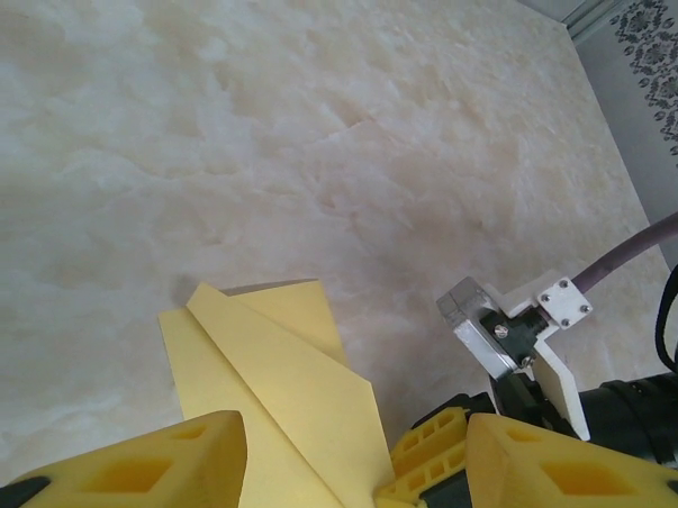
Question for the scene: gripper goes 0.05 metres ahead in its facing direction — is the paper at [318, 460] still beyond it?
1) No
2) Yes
2
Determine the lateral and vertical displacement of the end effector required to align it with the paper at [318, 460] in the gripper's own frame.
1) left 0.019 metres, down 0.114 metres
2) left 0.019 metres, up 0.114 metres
1
